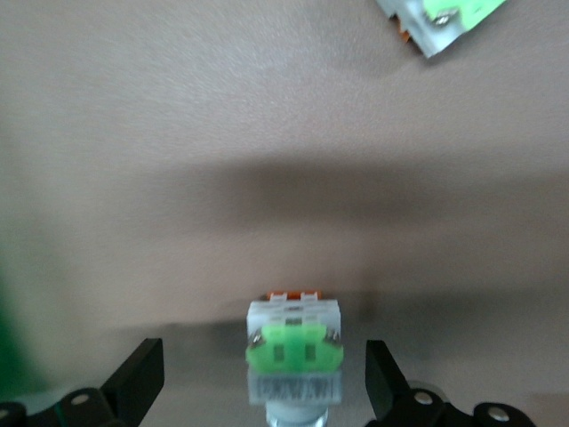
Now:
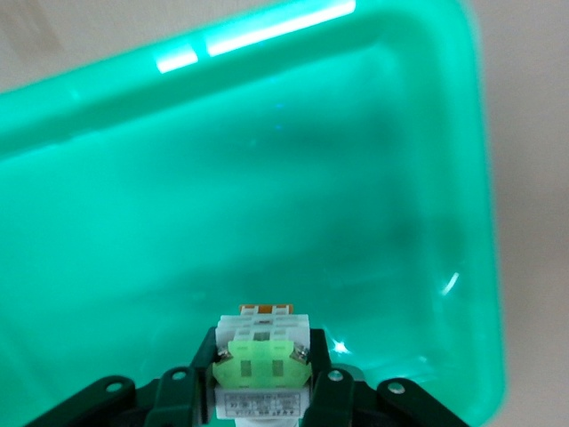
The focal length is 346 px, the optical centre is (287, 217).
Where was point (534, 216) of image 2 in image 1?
[53, 216]
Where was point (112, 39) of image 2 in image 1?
out of view
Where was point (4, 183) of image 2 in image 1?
out of view
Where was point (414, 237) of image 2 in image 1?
out of view
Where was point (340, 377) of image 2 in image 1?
on the gripper
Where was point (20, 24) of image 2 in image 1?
out of view
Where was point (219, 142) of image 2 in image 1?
out of view
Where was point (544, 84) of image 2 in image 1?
out of view
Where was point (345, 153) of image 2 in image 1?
out of view
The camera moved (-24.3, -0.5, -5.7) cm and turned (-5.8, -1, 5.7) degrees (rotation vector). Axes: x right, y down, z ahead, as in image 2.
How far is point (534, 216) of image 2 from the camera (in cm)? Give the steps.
Match in image 1: (53, 216)
Lens distortion: small
Without the rotation = (53, 216) rotated by (5.8, 1, -5.7) degrees = (61, 204)
Parallax in x = 61 − 534 = -473 px
Pixels from centre = 61 − 287 = -226 px
Depth = (focal length × move right − pixels from centre × move ahead) / parallax = (346 × (-24.3) − (-226) × (-5.7)) / (-473) = (-8407.8 − 1288.2) / (-473) = -9696 / (-473) = 20.5 cm
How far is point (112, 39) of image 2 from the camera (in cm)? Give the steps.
Match in image 1: out of view, so can't triangulate
Depth ≈ 16.7 cm
